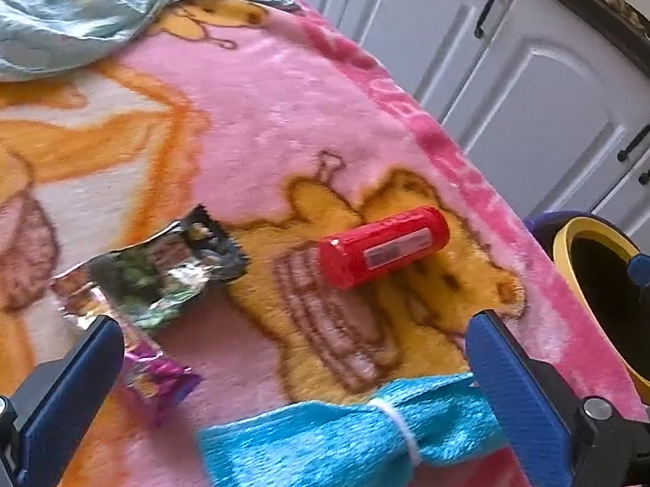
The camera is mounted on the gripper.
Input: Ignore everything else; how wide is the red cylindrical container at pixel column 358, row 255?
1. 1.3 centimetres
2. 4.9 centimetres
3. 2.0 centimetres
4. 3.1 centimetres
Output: 4
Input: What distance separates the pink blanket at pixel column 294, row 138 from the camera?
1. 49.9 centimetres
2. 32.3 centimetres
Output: 2
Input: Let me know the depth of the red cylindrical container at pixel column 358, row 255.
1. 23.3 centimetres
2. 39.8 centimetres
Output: 1
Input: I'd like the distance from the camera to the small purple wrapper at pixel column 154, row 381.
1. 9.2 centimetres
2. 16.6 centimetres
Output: 2
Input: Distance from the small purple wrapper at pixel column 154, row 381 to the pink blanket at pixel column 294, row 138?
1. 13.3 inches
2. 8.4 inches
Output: 2
